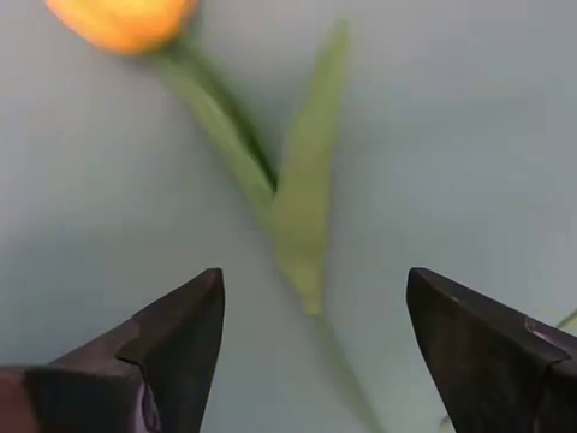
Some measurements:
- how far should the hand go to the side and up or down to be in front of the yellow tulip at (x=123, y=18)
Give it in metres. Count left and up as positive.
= (+0.055, +0.072)
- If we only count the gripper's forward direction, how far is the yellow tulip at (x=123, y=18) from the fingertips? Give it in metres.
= 0.025
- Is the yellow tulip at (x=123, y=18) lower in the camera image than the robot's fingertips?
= no
